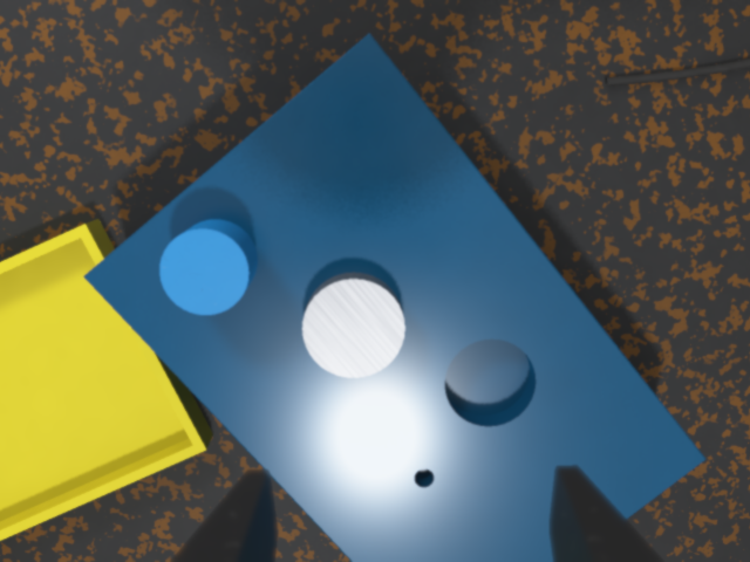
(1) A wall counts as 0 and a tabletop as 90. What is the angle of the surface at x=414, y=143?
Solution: 90 deg
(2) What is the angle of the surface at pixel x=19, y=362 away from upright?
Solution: 90 deg
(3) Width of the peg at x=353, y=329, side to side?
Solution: 1.2in
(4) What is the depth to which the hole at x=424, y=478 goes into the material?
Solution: 0.3in
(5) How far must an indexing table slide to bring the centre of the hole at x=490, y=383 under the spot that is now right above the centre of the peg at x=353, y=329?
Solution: 1.9in
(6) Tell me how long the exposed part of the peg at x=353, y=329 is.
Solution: 0.4in
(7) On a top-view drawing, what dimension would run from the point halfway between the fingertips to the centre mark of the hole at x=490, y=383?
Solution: 1.8in
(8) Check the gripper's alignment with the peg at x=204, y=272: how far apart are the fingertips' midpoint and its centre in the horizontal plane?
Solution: 2.1in
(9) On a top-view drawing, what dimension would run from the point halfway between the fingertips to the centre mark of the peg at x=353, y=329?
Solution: 0.5in
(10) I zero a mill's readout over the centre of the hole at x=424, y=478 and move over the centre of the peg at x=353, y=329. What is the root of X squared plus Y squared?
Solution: 2.3in
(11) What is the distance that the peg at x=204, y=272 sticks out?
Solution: 0.8in
